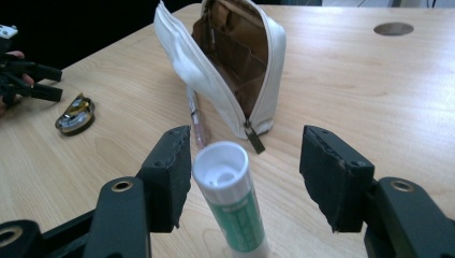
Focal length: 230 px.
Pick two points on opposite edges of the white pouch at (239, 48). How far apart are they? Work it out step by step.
Physical size ≈ 8.9 cm
Opposite edges: (196, 92), (269, 18)
Size in the image = √((269 - 196)² + (92 - 18)²) = 104 px
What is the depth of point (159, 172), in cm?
7.1
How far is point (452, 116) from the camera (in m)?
0.210
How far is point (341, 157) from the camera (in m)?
0.074
